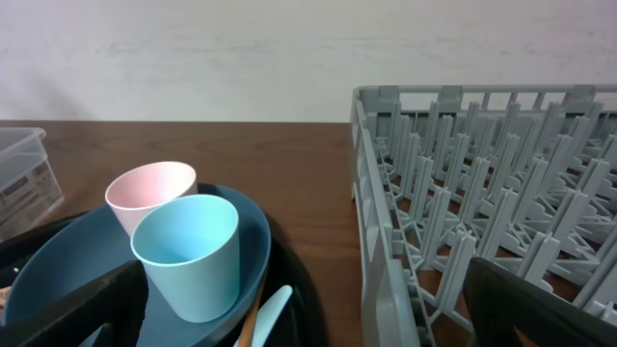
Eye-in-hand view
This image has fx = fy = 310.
> Gripper fixed: must the dark blue plate @ x=87, y=251 move left to align with it? (Y/N)
N
> quick check: gripper to the left of the cup? (Y/N)
N
> Relative to the photo, should the cup be pushed down or up so it arrives at the dark blue plate @ x=87, y=251?
down
